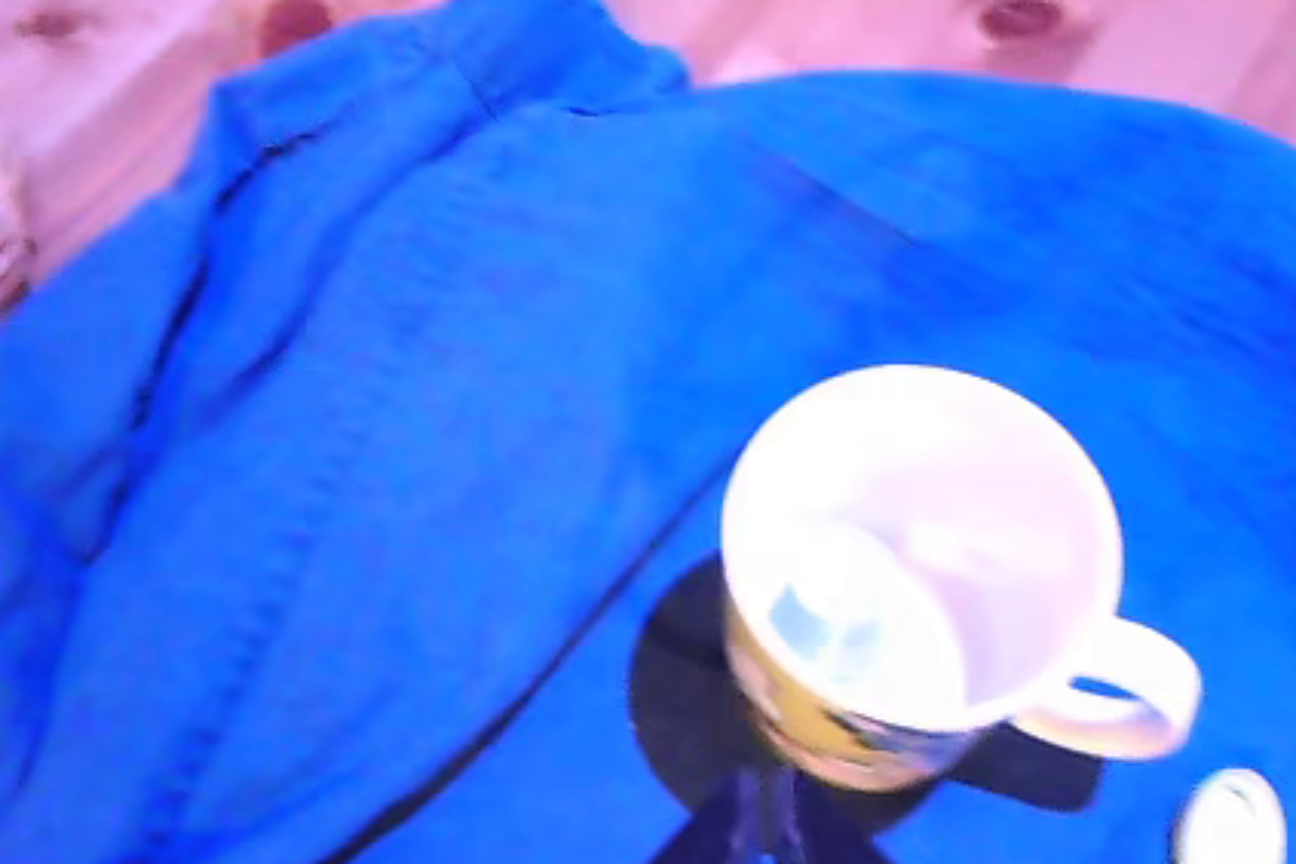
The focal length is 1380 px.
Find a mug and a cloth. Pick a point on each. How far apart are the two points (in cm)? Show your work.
Mug: at (920, 531), depth: about 28.6 cm
Cloth: at (179, 715), depth: about 31.1 cm
Difference across the image: about 16.8 cm
Depth difference = 31.1 - 28.6 = 2.5 cm
Straight-line distance = sqrt(difference across the image^2 + depth difference^2) = sqrt(16.8^2 + 2.5^2) = 17.0 cm
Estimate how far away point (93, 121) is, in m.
0.402
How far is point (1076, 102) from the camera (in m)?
0.384
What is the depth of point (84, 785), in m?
0.302
